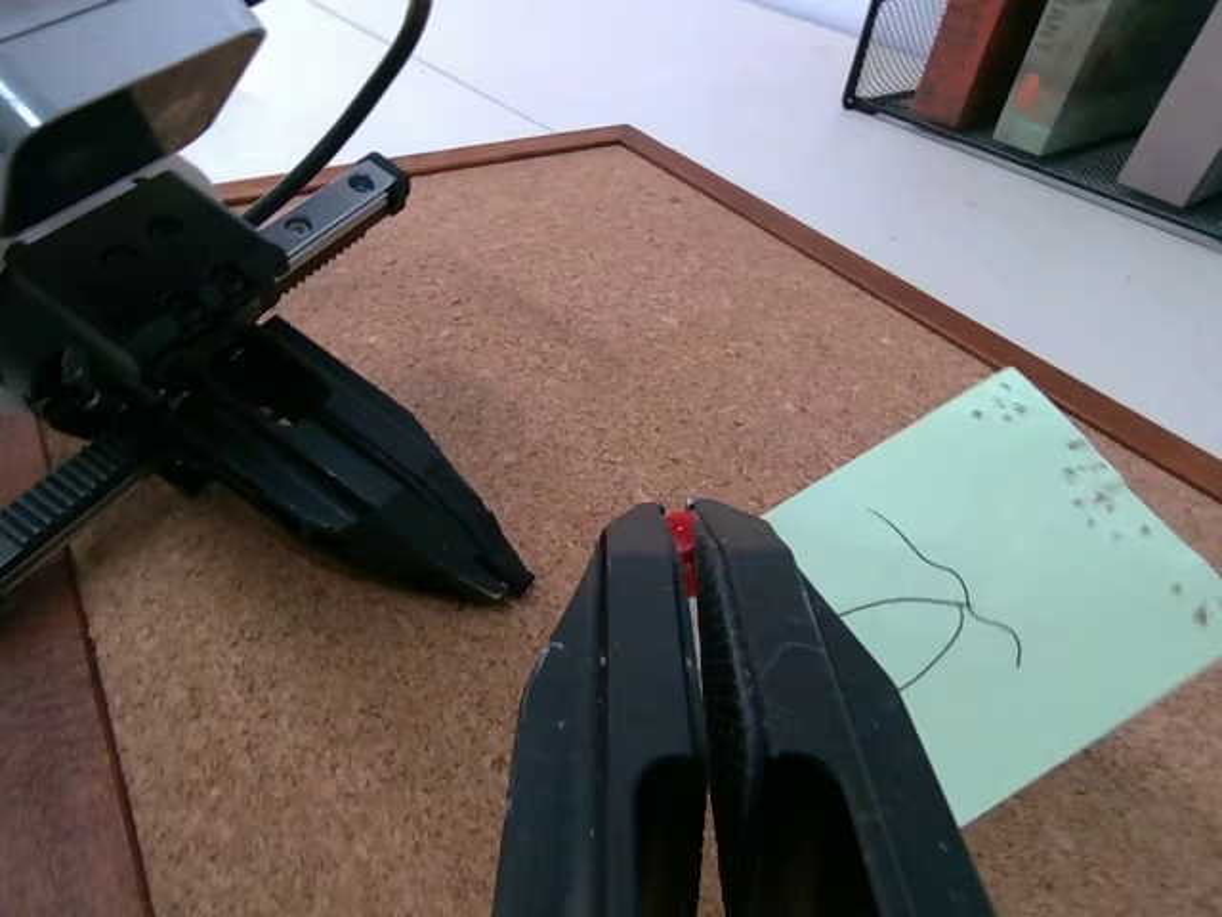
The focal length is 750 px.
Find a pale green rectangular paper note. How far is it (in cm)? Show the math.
Position in the image: (995, 486)
Opposite edges: (916, 424), (1108, 730)
Size in the image = √((1108 − 916)² + (730 − 424)²) = 361 px
Real size ≈ 6.5 cm
Distance = focal length × real size / size in the image = 750 × 6.5 / 361 = 13.5 cm
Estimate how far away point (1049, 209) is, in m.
0.387
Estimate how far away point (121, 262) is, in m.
0.134
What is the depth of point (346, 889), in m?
0.117
